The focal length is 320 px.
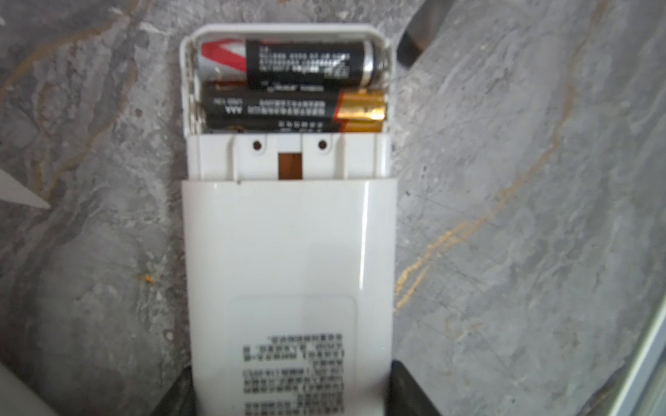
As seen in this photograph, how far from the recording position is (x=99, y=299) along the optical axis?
8.2 cm

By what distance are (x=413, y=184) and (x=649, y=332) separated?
0.120 metres

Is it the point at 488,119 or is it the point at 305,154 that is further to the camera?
the point at 488,119

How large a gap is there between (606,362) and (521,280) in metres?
0.055

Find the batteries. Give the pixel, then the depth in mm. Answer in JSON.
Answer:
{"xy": [290, 83], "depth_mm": 78}

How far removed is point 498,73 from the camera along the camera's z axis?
0.352 ft

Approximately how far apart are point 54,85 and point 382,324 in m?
0.102

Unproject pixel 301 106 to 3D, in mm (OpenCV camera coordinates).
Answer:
(-8, -24, 79)

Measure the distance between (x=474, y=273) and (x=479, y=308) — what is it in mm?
13

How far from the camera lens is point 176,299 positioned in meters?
0.088

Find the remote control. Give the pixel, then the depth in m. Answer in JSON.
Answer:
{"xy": [289, 251], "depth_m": 0.078}

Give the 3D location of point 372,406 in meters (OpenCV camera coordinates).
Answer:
(0.010, 0.049, 0.088)

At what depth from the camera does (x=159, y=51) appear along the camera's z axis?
77 millimetres

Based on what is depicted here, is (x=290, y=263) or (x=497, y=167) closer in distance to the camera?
(x=290, y=263)

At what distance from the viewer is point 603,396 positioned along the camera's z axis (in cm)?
14.5

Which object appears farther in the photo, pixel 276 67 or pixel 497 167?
pixel 497 167

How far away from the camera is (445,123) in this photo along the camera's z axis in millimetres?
105

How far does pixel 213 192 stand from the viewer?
0.239 ft

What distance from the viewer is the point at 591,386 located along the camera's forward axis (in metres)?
0.142
